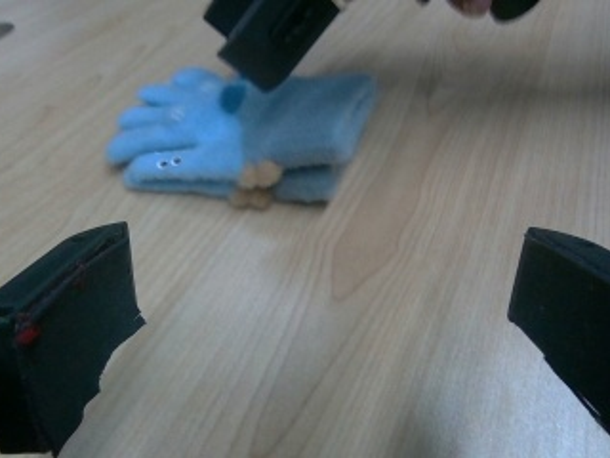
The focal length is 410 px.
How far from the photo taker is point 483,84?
0.799ft

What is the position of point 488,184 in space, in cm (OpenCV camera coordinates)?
(8.1, -2.0, 18.8)

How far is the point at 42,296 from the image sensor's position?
59mm

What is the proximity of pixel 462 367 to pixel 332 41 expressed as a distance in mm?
241

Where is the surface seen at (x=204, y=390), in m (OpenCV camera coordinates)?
(-0.032, 0.051, 0.129)

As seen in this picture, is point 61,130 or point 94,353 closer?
point 94,353

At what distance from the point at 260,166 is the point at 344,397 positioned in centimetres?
9.3

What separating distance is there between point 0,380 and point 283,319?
3.82 inches

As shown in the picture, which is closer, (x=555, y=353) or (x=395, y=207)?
(x=555, y=353)

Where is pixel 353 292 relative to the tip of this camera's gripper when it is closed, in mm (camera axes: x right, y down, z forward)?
(13, 17, 39)

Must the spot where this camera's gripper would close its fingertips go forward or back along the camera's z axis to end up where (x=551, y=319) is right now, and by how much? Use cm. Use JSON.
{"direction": "back", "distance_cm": 2.9}

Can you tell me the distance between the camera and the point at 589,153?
7.82 inches

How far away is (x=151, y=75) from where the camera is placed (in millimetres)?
273

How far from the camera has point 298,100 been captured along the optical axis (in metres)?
0.183

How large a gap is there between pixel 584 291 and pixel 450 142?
14.6 cm

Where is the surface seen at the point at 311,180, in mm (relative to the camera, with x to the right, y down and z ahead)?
(3, -20, 174)

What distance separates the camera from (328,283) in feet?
0.508

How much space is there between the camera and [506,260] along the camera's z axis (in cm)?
15.9

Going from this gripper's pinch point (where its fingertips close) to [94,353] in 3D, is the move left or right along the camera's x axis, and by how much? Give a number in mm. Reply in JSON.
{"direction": "left", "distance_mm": 42}

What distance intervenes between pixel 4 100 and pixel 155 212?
0.173 metres

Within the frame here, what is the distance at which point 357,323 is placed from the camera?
0.469 ft

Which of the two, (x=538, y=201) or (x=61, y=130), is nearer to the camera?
(x=538, y=201)

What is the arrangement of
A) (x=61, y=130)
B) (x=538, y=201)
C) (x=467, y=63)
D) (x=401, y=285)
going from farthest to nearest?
(x=467, y=63) > (x=61, y=130) > (x=538, y=201) > (x=401, y=285)

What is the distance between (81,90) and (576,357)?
0.297 meters

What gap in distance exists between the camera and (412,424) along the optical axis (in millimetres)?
120

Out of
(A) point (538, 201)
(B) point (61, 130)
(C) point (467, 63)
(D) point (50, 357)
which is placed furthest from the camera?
(C) point (467, 63)

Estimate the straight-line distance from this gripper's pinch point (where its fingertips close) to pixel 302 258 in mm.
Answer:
51
